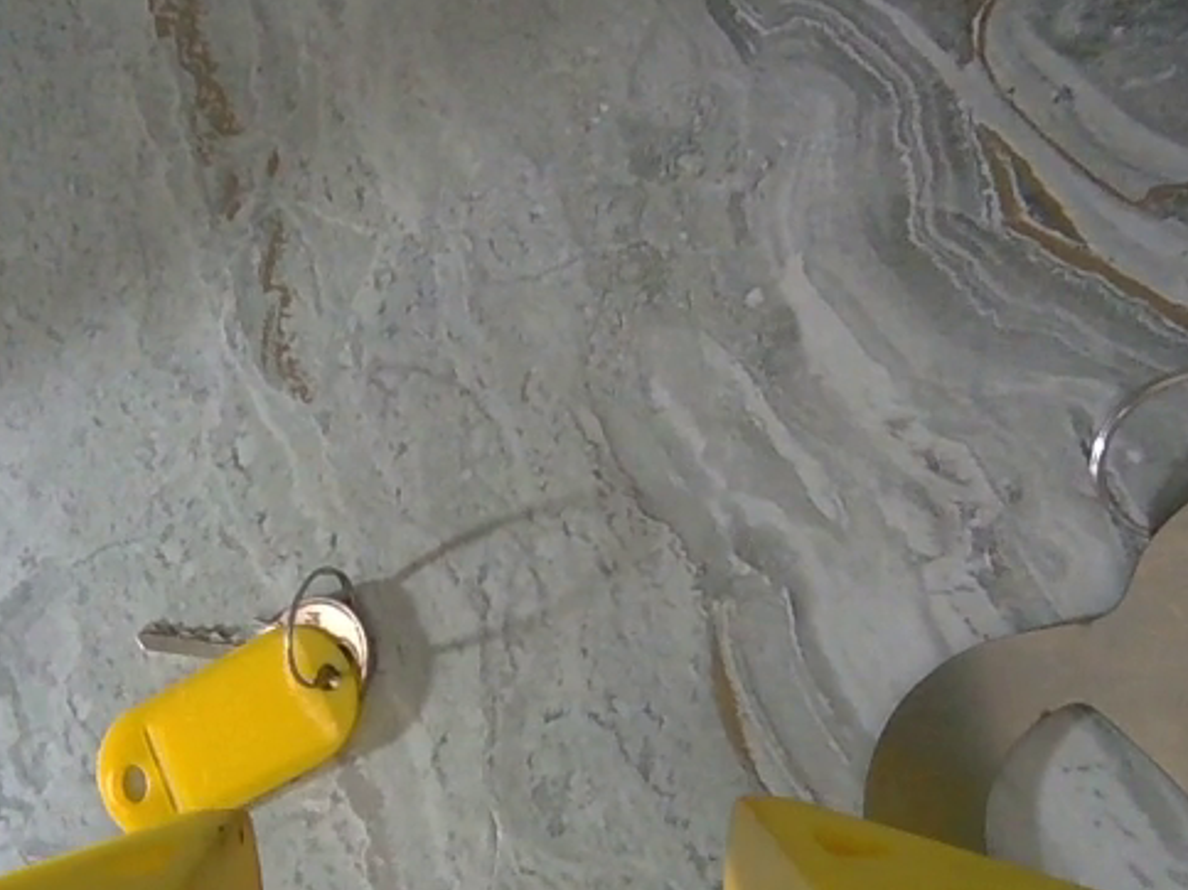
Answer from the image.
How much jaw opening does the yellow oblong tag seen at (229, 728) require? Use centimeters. 2.2 cm
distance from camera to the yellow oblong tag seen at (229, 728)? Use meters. 0.149 m
